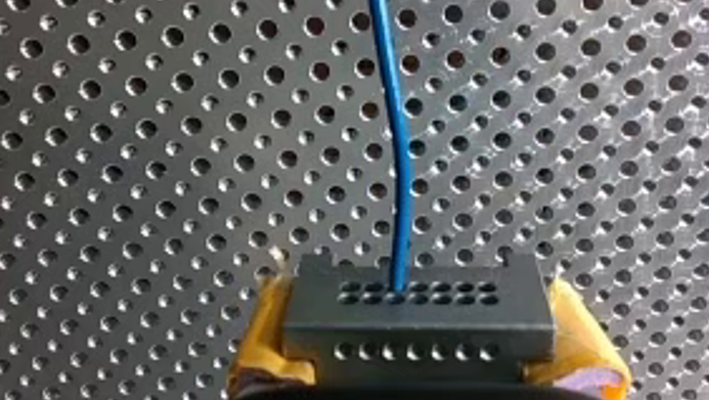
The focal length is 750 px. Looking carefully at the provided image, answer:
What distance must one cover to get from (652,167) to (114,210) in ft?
0.839

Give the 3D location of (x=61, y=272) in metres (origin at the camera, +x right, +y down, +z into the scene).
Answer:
(-0.142, 0.035, 0.381)

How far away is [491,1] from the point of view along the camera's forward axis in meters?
0.321

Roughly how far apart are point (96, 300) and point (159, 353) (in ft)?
0.144

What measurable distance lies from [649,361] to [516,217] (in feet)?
0.386

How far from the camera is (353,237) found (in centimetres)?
37.1

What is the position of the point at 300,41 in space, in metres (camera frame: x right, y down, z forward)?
(-0.023, -0.069, 0.330)

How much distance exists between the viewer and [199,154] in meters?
0.353

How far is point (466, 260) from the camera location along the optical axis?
1.250ft

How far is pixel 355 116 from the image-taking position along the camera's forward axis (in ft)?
1.128

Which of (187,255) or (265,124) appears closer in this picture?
(265,124)

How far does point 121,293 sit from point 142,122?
0.301 feet

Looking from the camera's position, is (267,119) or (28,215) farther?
(28,215)

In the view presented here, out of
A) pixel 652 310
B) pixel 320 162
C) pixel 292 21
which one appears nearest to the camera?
pixel 292 21

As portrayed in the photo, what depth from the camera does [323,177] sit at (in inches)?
14.07

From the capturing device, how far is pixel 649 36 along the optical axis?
1.070 feet

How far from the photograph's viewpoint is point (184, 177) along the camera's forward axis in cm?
35.8

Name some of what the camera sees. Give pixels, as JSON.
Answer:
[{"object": "dark grey rectangular connector", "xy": [421, 310]}]
